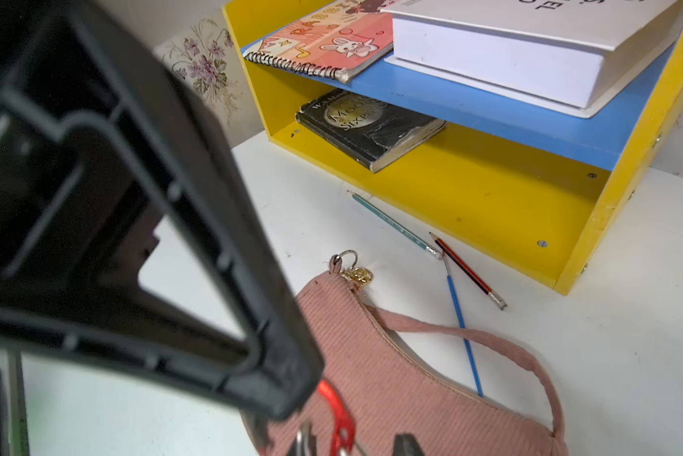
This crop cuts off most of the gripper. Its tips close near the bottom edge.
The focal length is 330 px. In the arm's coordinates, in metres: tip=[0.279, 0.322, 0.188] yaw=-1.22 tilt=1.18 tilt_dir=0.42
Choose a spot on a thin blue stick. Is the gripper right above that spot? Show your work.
Thin blue stick: at (473, 368)
Going straight down, the gripper lands at: (350, 451)
Offset right in the picture ≈ 0.081 m
Offset up in the picture ≈ 0.101 m
Picture right, in the arm's axes = (cos(yaw), sin(yaw)) = (cos(-1.22), sin(-1.22)) = (0.344, -0.939)
Picture up, in the arm's axes = (-sin(yaw), cos(yaw)) = (0.939, 0.344)
Move = offset right · picture right + offset up · picture up = 0.081 · (0.344, -0.939) + 0.101 · (0.939, 0.344) = (0.123, -0.041) m
Goal = tip + move = (0.279, 0.322) + (0.123, -0.041) = (0.402, 0.281) m
Distance to move = √(0.123² + (-0.041)²) = 0.130 m
Lined up (within 0.02 m)? 0.130 ≥ 0.02, so no
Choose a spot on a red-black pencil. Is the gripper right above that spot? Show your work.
Red-black pencil: at (468, 271)
Going straight down, the gripper lands at: (350, 451)
Offset right in the picture ≈ 0.096 m
Offset up in the picture ≈ 0.199 m
Picture right, in the arm's axes = (cos(yaw), sin(yaw)) = (cos(-1.22), sin(-1.22)) = (0.344, -0.939)
Picture up, in the arm's axes = (-sin(yaw), cos(yaw)) = (0.939, 0.344)
Move = offset right · picture right + offset up · picture up = 0.096 · (0.344, -0.939) + 0.199 · (0.939, 0.344) = (0.220, -0.022) m
Goal = tip + move = (0.279, 0.322) + (0.220, -0.022) = (0.499, 0.300) m
Distance to move = √(0.220² + (-0.022)²) = 0.221 m
Lined up (within 0.02 m)? 0.221 ≥ 0.02, so no
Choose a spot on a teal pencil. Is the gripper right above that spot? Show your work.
Teal pencil: at (394, 222)
Going straight down, the gripper lands at: (350, 451)
Offset right in the picture ≈ 0.025 m
Offset up in the picture ≈ 0.280 m
Picture right, in the arm's axes = (cos(yaw), sin(yaw)) = (cos(-1.22), sin(-1.22)) = (0.344, -0.939)
Picture up, in the arm's axes = (-sin(yaw), cos(yaw)) = (0.939, 0.344)
Move = offset right · picture right + offset up · picture up = 0.025 · (0.344, -0.939) + 0.280 · (0.939, 0.344) = (0.272, 0.073) m
Goal = tip + move = (0.279, 0.322) + (0.272, 0.073) = (0.551, 0.395) m
Distance to move = √(0.272² + 0.073²) = 0.282 m
Lined up (within 0.02 m)? 0.282 ≥ 0.02, so no
